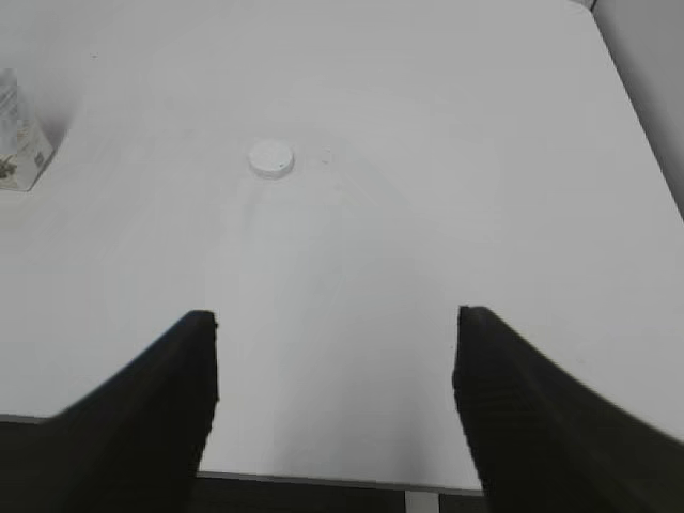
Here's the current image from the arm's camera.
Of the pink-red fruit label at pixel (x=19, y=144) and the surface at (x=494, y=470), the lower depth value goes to the surface at (x=494, y=470).
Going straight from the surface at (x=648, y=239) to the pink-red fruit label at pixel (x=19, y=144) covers fifty-two centimetres.
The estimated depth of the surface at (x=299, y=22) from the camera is sixty-one centimetres.
